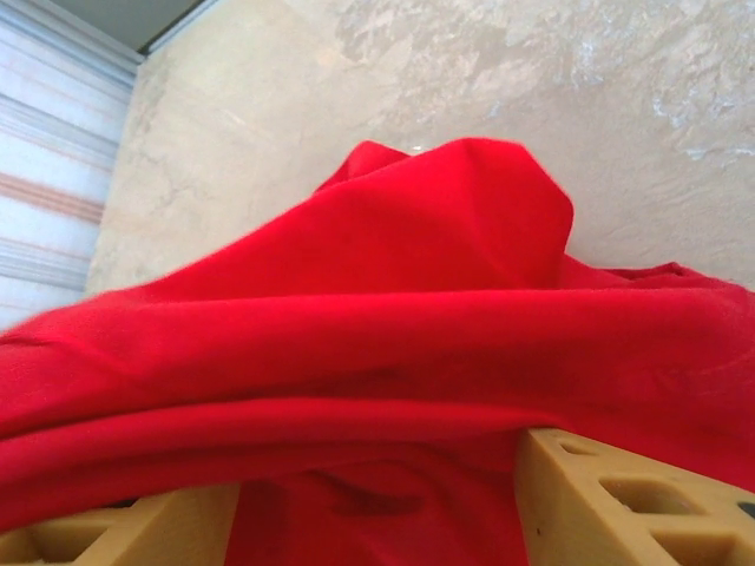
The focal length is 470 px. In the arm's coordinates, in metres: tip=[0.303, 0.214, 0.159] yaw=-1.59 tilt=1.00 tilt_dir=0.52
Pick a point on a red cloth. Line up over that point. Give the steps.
Red cloth: pixel (352, 362)
Going straight down, the gripper lands at: (378, 447)
Offset right in the image ≈ 0.010 m (measured in the arm's xy plane; from this camera angle, the point appears left of the landing spot)
Offset up in the image ≈ 0.014 m
Image right, in the arm's axes = (cos(yaw), sin(yaw)) = (cos(-1.59), sin(-1.59)) = (-0.019, -1.000)
Image up, in the arm's axes = (-sin(yaw), cos(yaw)) = (1.000, -0.019)
Move = offset right · image right + offset up · image up = 0.010 · (-0.019, -1.000) + 0.014 · (1.000, -0.019) = (0.014, -0.010) m
Goal = tip + move = (0.303, 0.214) + (0.014, -0.010) = (0.317, 0.204) m
Distance to move = √(0.014² + (-0.010)²) = 0.017 m
Lined up already (within 0.02 m)? 0.017 < 0.02, so yes
